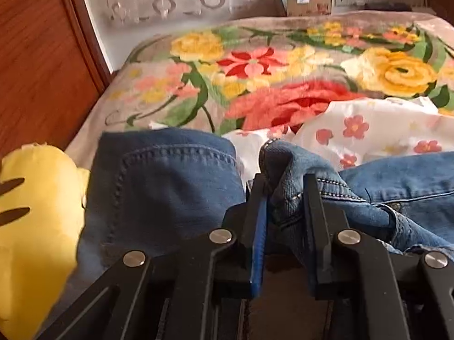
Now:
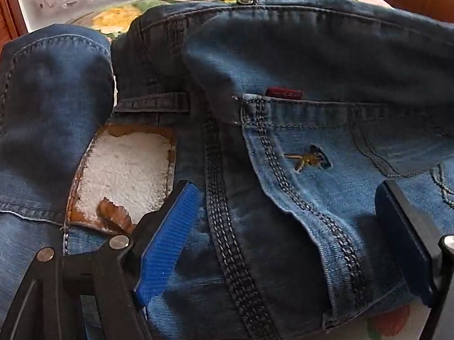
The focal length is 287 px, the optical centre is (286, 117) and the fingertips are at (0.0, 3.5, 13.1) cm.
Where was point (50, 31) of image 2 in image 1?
[168, 137]
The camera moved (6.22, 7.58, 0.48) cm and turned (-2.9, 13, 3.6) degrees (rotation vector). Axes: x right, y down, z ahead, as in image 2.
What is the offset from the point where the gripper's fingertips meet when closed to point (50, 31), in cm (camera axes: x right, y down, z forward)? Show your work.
Match in image 1: (168, 137)
Lens distortion: too large to triangulate
Depth by eye ≈ 15.7 cm
Right of the camera ≈ -18.2 cm
Down from the camera ≈ -6.6 cm
Offset = (right, down, depth) − fingertips = (-18.2, -6.6, 15.7) − (0.0, 3.5, 13.1) = (-18.2, -10.1, 2.6) cm
Is that point where the fingertips would close? no
